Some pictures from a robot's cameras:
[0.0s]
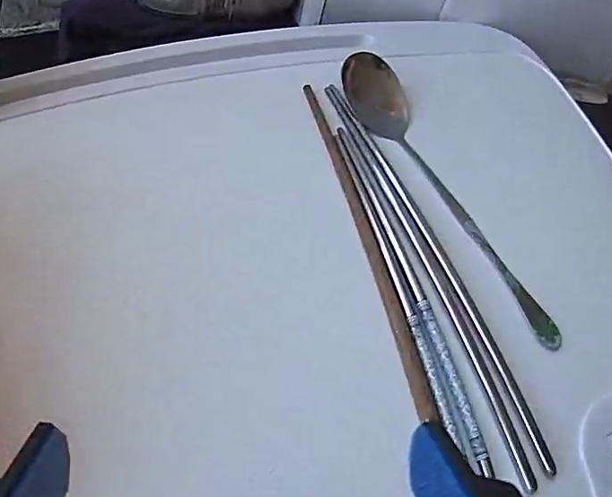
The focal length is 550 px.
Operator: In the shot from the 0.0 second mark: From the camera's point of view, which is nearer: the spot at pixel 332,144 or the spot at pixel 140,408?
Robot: The spot at pixel 140,408
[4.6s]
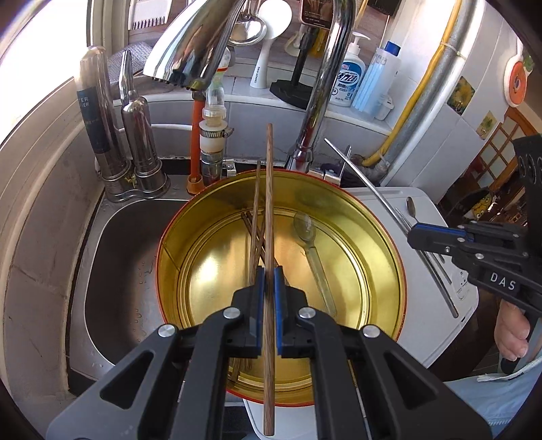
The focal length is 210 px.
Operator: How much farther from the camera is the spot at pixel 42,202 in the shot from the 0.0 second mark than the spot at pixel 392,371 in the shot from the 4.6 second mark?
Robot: 179 mm
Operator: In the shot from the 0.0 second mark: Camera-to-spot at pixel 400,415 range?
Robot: ~208 mm
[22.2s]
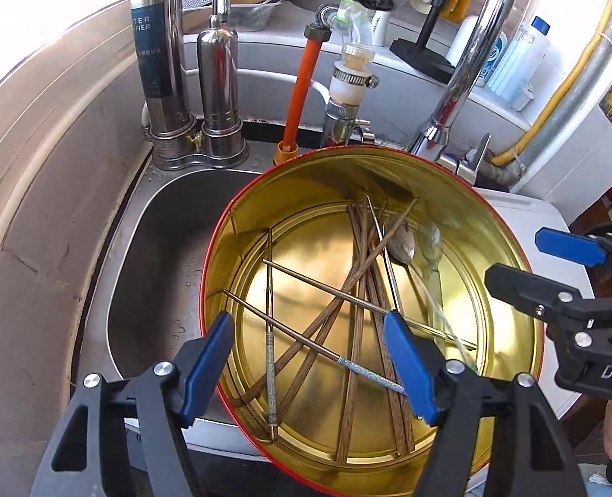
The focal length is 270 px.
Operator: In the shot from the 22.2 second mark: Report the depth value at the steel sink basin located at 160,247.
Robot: ~329 mm
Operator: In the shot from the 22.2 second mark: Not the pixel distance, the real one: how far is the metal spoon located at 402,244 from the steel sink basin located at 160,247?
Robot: ~309 mm
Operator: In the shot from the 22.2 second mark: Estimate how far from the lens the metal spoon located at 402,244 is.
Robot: ~251 mm
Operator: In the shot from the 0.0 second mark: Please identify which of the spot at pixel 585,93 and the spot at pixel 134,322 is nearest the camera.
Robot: The spot at pixel 134,322
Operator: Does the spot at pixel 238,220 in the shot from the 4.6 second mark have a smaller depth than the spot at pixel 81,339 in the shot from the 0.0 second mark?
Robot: No
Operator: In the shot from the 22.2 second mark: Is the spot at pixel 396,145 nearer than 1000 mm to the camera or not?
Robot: Yes
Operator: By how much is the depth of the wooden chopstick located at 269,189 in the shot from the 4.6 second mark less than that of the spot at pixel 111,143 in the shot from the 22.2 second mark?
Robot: 103 mm
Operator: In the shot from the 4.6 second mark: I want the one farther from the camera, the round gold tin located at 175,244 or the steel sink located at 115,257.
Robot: The steel sink
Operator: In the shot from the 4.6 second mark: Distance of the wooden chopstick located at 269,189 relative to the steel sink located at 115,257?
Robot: ~328 mm
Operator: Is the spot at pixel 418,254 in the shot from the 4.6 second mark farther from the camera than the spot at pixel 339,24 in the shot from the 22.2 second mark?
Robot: Yes
